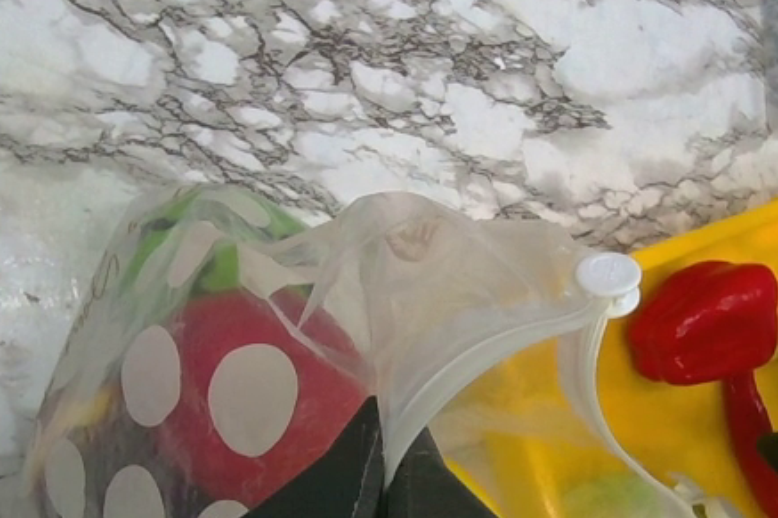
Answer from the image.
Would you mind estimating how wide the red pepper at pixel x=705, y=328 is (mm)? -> approx. 87 millimeters
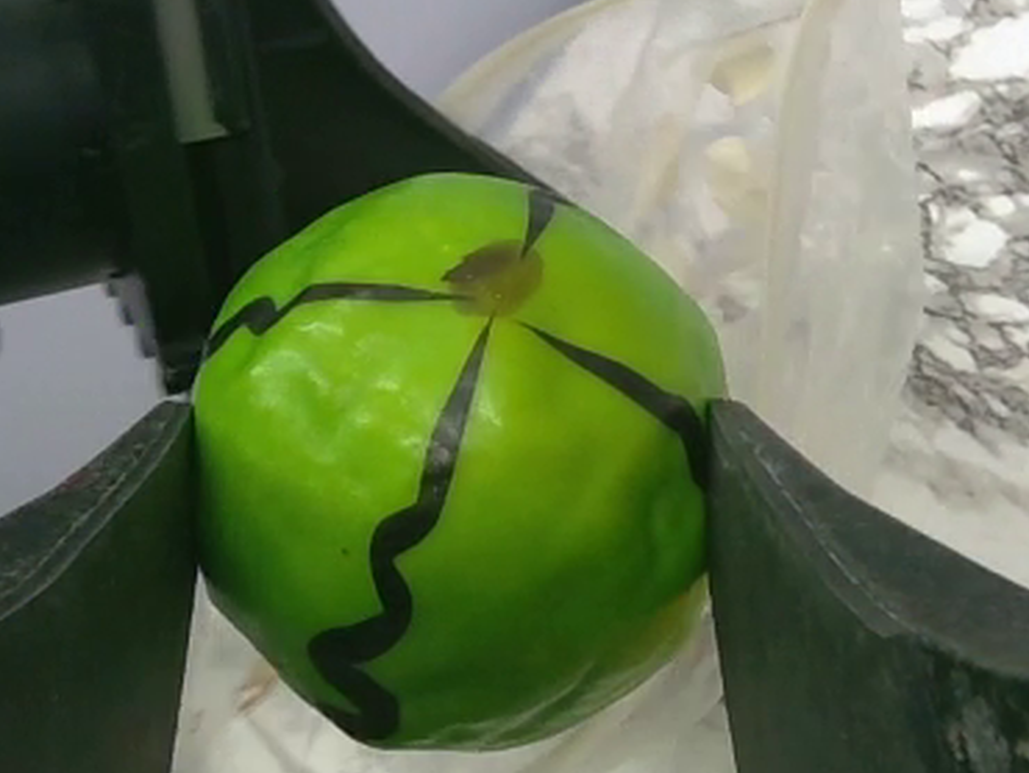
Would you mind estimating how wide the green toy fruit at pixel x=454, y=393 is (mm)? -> approx. 60 millimeters
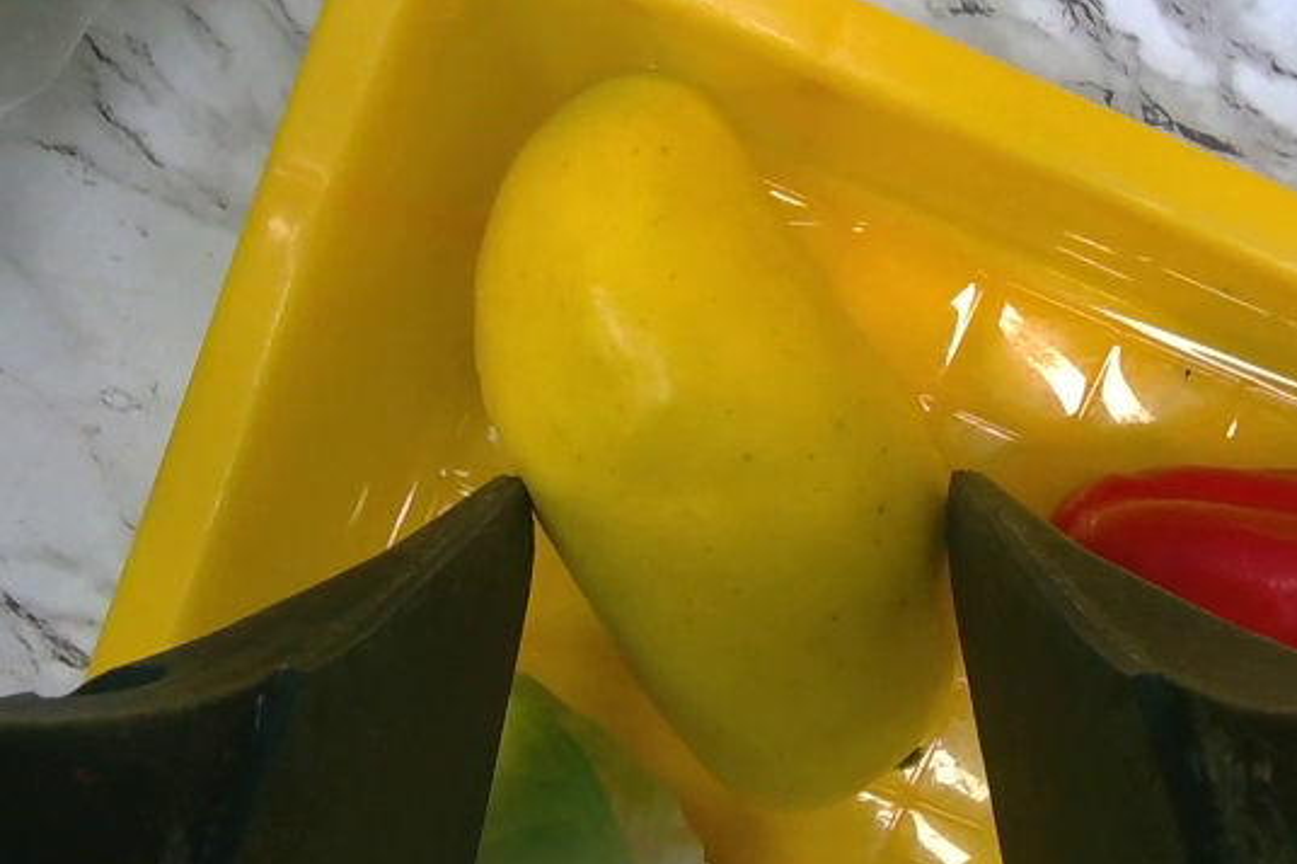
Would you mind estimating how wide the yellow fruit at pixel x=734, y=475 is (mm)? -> approx. 53 millimeters
